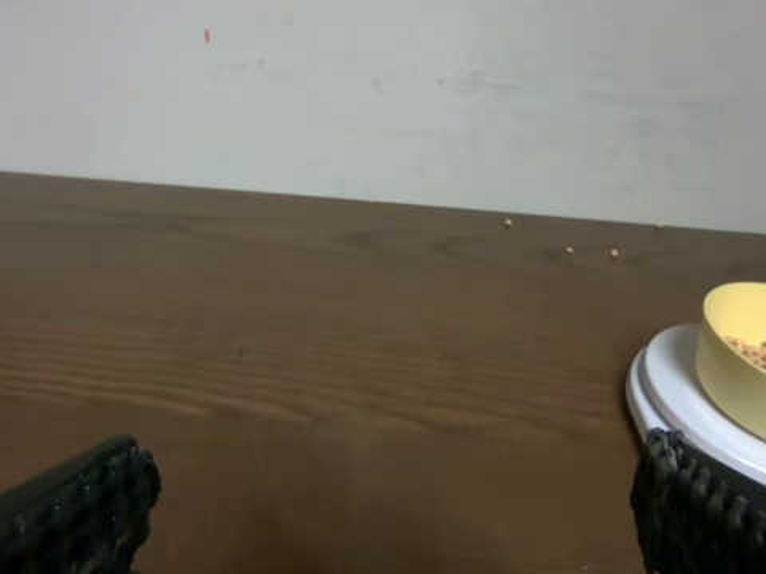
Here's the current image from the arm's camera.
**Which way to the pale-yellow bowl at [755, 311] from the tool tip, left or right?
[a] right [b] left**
[a] right

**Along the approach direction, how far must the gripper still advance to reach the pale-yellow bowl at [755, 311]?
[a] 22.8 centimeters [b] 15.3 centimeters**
[a] 22.8 centimeters

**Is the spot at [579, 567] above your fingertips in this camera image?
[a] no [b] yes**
[a] no

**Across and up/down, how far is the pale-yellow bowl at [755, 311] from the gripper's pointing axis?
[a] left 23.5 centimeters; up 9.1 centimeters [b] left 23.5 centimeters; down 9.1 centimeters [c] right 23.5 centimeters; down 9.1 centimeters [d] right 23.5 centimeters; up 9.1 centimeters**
[c] right 23.5 centimeters; down 9.1 centimeters

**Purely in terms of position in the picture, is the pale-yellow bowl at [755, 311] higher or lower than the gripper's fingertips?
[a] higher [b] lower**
[a] higher

